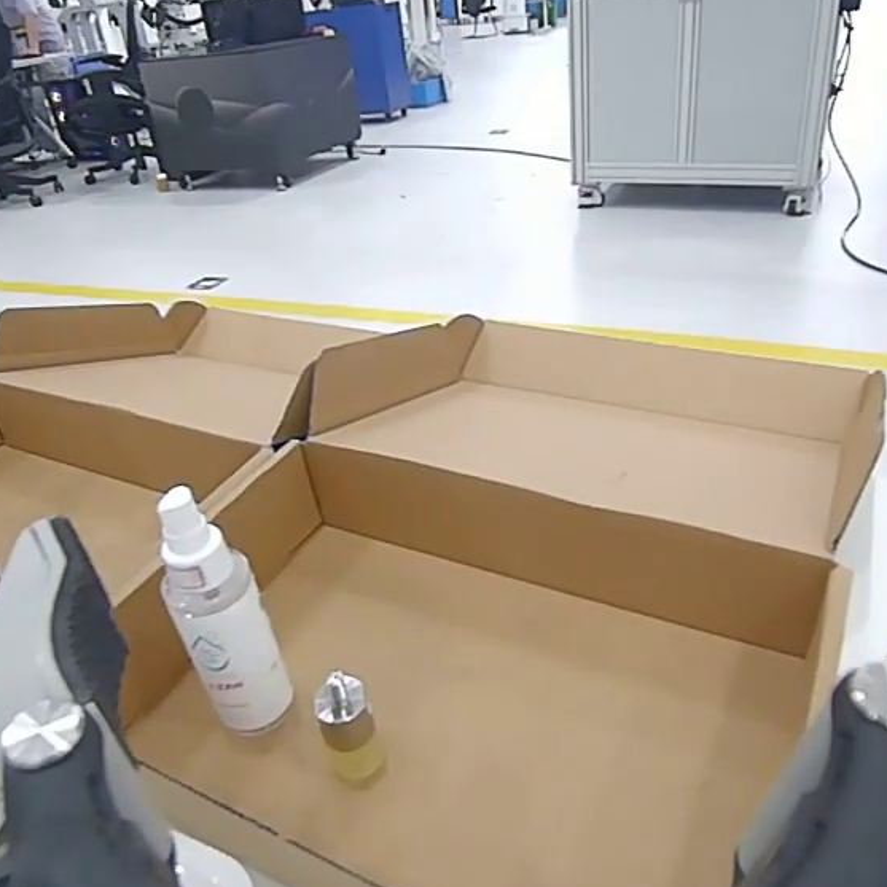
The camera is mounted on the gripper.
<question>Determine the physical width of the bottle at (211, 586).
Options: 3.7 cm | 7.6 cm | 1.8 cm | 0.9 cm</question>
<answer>3.7 cm</answer>
